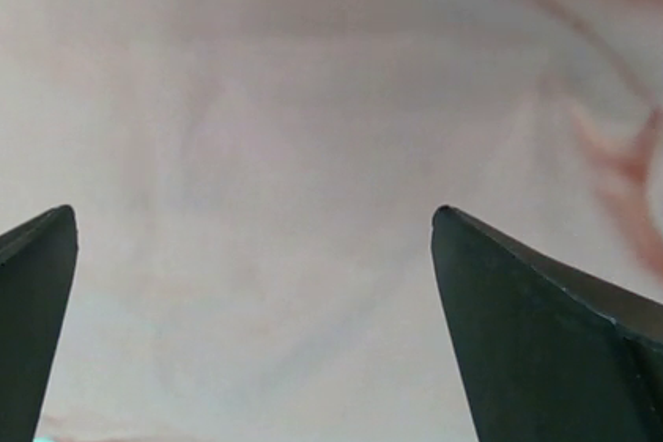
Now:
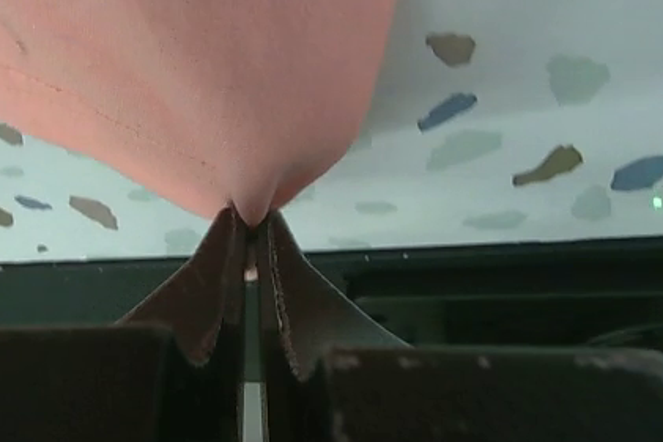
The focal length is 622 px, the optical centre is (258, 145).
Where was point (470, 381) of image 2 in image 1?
on the gripper
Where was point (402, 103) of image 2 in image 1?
out of view
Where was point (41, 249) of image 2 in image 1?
out of view
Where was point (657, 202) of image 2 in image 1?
out of view
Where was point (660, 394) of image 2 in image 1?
on the gripper
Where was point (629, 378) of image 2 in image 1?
on the gripper
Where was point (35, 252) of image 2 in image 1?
out of view
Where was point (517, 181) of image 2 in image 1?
out of view
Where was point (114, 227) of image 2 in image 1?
out of view
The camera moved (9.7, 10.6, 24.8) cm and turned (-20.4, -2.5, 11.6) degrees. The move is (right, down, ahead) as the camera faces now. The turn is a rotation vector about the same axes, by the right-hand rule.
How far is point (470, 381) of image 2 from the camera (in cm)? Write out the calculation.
Same point in image 1: it moves with the camera, so can't triangulate
Depth ≈ 3.2 cm
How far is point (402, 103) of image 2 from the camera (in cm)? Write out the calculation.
Same point in image 1: out of view, so can't triangulate
Depth ≈ 14.3 cm
